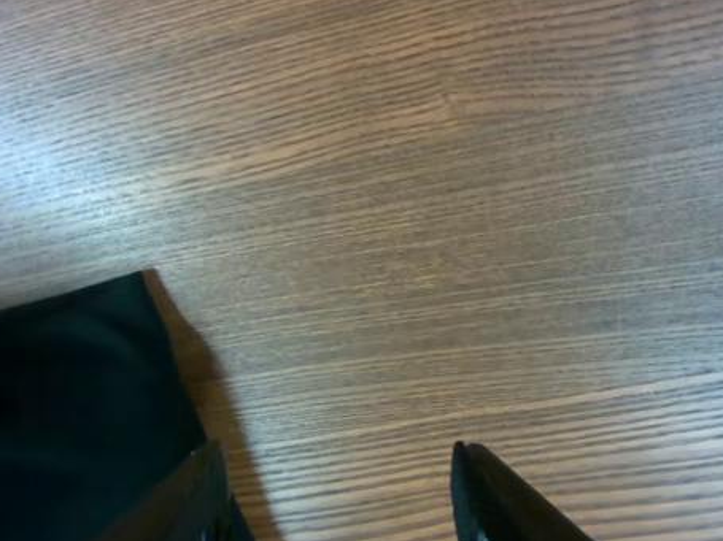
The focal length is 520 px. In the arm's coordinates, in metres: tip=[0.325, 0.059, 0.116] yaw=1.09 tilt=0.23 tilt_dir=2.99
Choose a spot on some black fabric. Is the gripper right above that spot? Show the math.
Black fabric: pixel (23, 419)
Going straight down, the gripper lands at: (375, 297)
Offset right in the image ~ -0.169 m
Offset up in the image ~ -0.067 m
Image right, in the arm's axes = (cos(yaw), sin(yaw)) = (cos(1.09), sin(1.09)) = (0.462, 0.887)
Image up, in the arm's axes = (-sin(yaw), cos(yaw)) = (-0.887, 0.462)
Move = offset right * image right + offset up * image up = -0.169 * (0.462, 0.887) + (-0.067) * (-0.887, 0.462) = (-0.019, -0.181) m
New position = tip + move = (0.325, 0.059) + (-0.019, -0.181) = (0.306, -0.122) m
Distance to move = sqrt((-0.019)**2 + (-0.181)**2) = 0.182 m
Lined up (within 0.02 m)? 0.182 >= 0.02, so no
